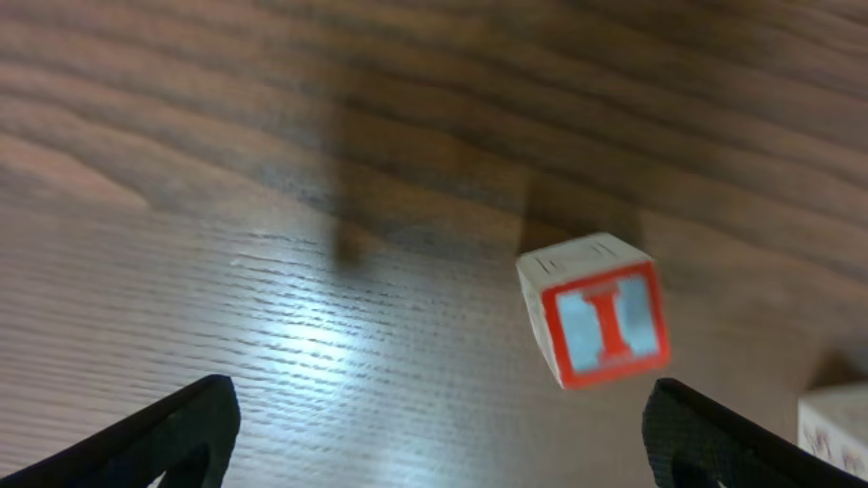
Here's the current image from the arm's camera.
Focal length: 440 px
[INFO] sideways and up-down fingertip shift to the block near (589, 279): right 3.8 centimeters / up 1.6 centimeters
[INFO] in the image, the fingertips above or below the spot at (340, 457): above
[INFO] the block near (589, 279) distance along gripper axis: 2.3 centimeters
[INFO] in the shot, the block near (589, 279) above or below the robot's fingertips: above
